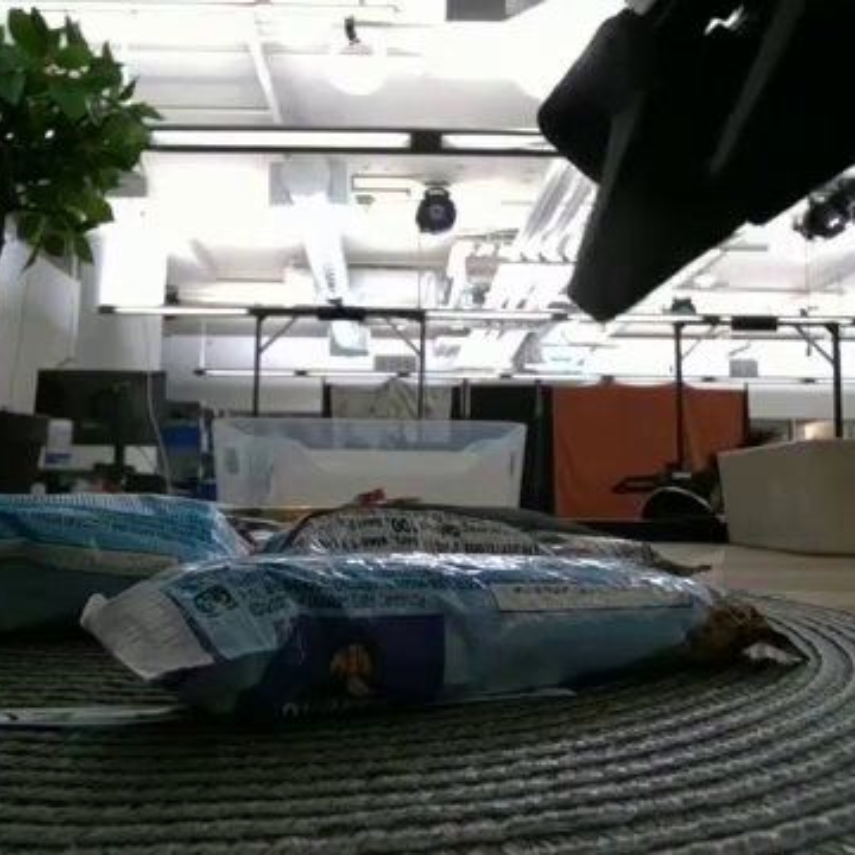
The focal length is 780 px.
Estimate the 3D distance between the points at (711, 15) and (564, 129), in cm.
5.7
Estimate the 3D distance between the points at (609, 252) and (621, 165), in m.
0.02
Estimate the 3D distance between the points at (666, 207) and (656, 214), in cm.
0.3
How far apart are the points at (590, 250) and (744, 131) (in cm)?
4.7
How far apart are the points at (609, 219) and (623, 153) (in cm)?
2.0
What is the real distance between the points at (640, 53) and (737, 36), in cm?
2.6
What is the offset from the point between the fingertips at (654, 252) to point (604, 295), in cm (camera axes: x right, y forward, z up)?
-0.3, 2.0, -0.4
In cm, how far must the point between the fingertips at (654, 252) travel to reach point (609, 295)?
2.1
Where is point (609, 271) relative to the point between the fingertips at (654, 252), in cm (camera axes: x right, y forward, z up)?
-0.2, 2.1, 0.1
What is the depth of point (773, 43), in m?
0.12
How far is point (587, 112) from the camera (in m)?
0.24
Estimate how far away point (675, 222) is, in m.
0.17
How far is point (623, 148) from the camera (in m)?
0.17
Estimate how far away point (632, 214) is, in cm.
16.5
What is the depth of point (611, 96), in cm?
19.2
